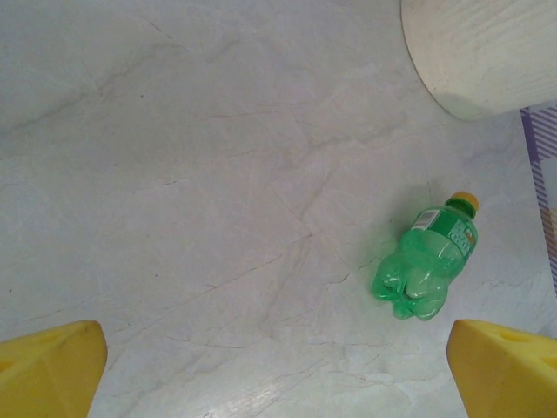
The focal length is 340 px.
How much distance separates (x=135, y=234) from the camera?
0.220 m

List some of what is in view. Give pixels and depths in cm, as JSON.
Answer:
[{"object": "green bottle", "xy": [428, 262], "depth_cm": 29.5}]

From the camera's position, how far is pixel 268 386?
0.840 ft

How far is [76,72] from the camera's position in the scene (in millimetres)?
214

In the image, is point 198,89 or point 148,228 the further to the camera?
point 198,89

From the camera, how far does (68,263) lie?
0.199 m

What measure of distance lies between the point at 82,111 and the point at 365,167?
0.250m

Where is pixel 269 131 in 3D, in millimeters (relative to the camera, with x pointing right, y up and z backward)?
(-4, 65, -287)

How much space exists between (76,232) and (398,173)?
1.012 ft

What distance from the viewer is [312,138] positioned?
31.2cm

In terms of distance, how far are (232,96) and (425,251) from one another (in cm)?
21.4

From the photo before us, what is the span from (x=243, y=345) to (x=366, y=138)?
0.233 metres

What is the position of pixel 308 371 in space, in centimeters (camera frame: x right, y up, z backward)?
(2.8, -13.1, -27.7)

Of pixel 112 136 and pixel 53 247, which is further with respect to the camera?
pixel 112 136

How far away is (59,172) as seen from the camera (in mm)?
202

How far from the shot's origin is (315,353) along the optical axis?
0.283 meters

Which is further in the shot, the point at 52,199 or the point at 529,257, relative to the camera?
the point at 529,257

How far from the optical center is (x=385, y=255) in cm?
34.3
